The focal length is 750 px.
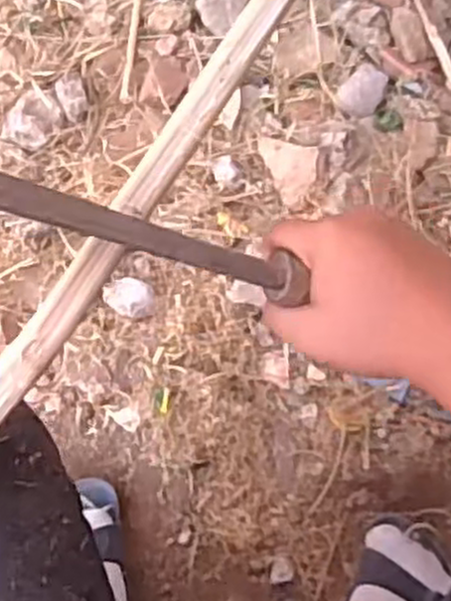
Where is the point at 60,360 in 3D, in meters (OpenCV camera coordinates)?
(-0.184, 0.063, 0.836)

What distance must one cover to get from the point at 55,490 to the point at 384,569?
1.468ft

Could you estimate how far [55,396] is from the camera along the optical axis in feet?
2.704

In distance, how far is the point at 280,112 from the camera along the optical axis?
0.958 m

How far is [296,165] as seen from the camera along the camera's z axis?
0.920 m

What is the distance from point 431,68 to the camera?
998 millimetres

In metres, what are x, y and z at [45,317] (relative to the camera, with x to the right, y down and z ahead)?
(-0.096, 0.008, 0.398)

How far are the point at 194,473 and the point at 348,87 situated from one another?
1.649 feet

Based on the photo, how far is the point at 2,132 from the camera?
3.002 feet

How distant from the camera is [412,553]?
81.3 cm

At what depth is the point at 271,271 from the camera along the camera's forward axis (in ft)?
1.406

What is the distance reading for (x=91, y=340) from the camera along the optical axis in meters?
0.845

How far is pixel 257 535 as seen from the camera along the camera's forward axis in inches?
32.44

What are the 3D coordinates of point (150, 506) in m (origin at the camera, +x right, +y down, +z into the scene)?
(-0.082, 0.208, 0.822)
